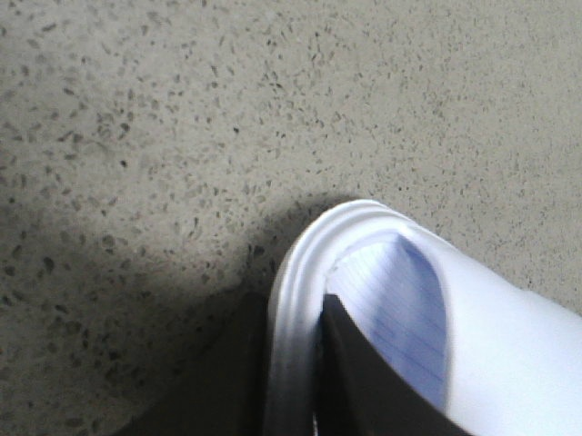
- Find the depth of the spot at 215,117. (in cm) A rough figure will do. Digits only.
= 13
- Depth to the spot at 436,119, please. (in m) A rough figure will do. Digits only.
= 0.21
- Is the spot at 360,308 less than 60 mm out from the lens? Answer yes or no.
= No.
